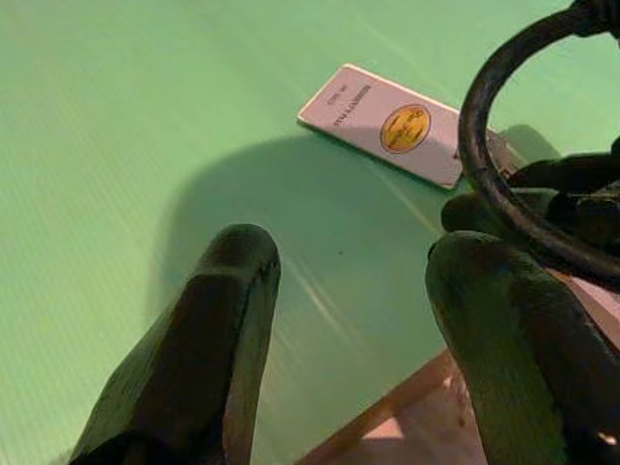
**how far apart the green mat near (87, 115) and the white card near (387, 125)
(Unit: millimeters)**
142 millimetres

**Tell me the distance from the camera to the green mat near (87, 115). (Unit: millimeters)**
254 millimetres

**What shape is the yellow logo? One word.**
Oval

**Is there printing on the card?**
Yes, the card has printing on it.

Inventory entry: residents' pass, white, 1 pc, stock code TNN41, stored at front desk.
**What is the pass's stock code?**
TNN41

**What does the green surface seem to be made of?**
Smooth plastic

